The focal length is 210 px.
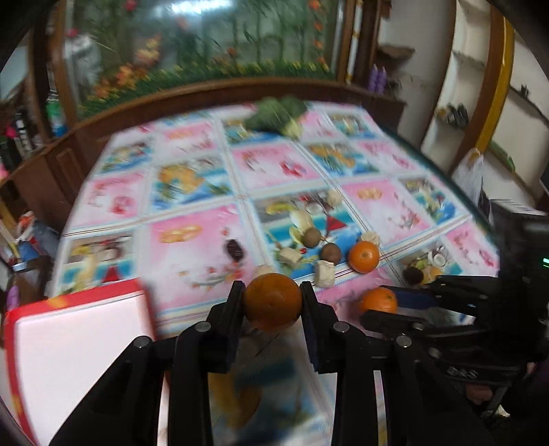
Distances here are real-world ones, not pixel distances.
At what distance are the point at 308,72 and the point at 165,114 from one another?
0.912m

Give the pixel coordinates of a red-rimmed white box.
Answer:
(72,350)

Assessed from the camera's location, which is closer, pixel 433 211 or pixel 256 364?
pixel 256 364

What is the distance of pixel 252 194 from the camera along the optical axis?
29.1 centimetres

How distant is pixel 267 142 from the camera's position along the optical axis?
0.399 meters

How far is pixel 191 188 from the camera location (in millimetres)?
294

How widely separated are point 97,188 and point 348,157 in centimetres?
48.4

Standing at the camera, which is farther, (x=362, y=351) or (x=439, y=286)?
(x=439, y=286)

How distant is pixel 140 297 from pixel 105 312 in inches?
1.85

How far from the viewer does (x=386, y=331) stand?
13.6 cm

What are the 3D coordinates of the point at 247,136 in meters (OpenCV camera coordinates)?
(-0.052, -0.202, 0.413)

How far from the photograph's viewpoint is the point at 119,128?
2.781ft

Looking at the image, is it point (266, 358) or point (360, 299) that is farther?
point (360, 299)

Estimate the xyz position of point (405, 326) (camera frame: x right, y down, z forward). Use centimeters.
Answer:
(9.9, 7.0, 12.3)

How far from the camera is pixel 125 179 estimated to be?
0.305 meters

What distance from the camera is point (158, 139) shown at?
15.60 inches

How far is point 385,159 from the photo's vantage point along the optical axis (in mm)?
402

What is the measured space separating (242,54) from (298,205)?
46.50 inches
